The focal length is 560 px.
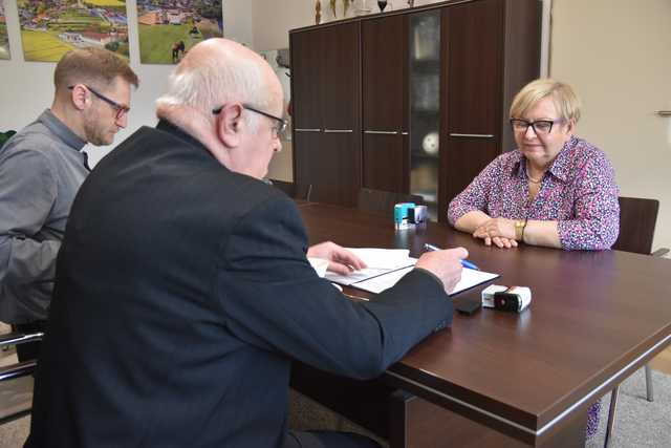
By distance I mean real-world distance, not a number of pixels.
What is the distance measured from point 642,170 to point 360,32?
7.87ft

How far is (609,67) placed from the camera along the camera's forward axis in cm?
359

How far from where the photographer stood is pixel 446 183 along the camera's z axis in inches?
166

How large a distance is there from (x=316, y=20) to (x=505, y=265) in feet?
14.9

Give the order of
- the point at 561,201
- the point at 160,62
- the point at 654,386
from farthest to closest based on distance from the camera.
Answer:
1. the point at 160,62
2. the point at 654,386
3. the point at 561,201

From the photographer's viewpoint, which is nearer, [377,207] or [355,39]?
[377,207]

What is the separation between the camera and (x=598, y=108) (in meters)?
3.70

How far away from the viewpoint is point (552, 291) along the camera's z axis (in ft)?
4.31

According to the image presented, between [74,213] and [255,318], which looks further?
[74,213]

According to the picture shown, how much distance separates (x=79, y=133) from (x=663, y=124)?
3.23 metres

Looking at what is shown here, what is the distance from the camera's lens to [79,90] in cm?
199

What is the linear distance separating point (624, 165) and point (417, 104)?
1.53m

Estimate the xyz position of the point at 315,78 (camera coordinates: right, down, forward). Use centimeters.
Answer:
(-19, -134, 513)

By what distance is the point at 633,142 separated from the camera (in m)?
3.55

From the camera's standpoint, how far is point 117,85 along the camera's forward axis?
2062 mm

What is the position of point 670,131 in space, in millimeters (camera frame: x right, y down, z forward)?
(2012, -554, 3361)

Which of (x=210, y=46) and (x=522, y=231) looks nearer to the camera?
(x=210, y=46)

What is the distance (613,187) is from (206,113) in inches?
59.2

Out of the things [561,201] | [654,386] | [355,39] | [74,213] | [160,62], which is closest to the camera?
[74,213]

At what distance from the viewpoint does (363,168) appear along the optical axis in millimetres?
4828

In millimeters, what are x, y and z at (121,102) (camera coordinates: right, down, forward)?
(-800, -454, 2088)

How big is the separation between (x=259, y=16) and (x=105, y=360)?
618 cm

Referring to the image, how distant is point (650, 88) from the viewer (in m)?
3.41
